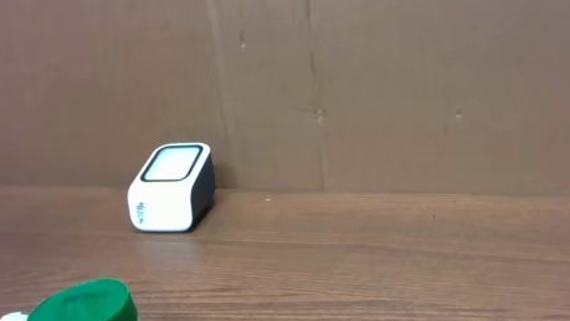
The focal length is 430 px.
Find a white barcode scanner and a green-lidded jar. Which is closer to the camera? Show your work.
White barcode scanner: at (171, 189), depth ≈ 54.9 cm
Green-lidded jar: at (89, 312), depth ≈ 28.6 cm
Compare the depths: 28.6 < 54.9
Closer: green-lidded jar
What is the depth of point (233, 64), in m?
0.612
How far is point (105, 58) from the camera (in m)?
0.664
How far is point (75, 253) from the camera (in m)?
0.537
